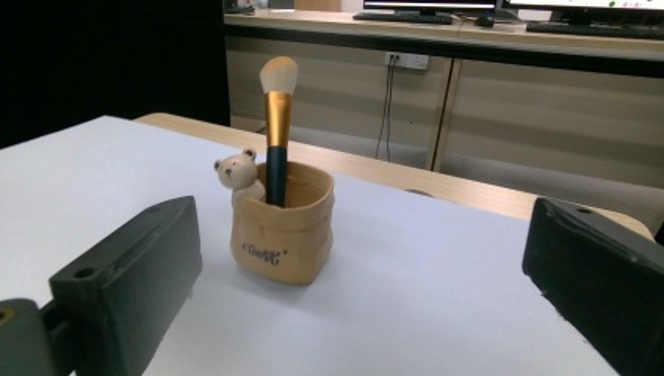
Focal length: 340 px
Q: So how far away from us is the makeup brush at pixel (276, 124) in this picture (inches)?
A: 10.9 inches
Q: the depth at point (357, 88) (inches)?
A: 59.8 inches
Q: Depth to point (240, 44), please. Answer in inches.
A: 63.6 inches
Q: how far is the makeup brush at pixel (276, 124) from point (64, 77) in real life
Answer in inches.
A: 46.9 inches
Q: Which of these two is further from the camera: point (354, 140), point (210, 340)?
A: point (354, 140)
